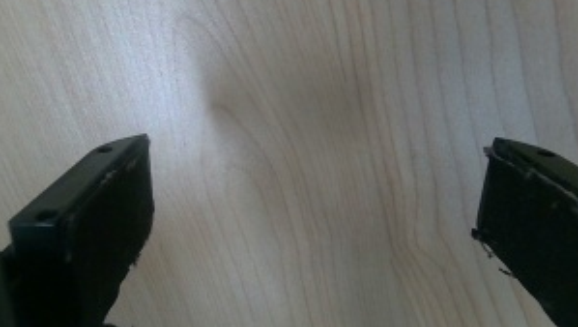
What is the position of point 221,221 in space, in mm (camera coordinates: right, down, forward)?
(-24, 21, 152)

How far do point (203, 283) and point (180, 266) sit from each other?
11 millimetres

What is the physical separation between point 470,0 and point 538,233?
0.079 m

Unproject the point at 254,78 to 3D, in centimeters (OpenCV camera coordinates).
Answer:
(-1.1, -2.8, 13.5)

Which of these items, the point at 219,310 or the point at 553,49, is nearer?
the point at 553,49

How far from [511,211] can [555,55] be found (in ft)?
0.244

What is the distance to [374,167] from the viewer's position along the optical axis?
0.146m

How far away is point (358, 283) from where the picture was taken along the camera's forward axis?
0.161 metres

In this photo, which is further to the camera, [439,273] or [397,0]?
[439,273]

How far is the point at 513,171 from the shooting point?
0.088 m

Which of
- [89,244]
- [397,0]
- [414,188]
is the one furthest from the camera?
[414,188]

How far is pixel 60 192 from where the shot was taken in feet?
0.227

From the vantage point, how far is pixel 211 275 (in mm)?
159

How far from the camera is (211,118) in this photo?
0.458 feet

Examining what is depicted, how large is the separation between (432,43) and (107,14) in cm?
10.3

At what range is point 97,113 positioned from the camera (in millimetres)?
138

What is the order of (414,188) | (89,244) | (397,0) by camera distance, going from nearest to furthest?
(89,244)
(397,0)
(414,188)

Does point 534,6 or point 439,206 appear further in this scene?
point 439,206

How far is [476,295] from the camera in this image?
163 millimetres

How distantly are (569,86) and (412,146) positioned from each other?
53mm

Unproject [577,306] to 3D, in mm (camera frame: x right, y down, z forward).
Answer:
(49, 24, 74)

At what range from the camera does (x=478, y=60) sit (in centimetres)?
13.5

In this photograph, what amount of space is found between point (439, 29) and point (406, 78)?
18 mm
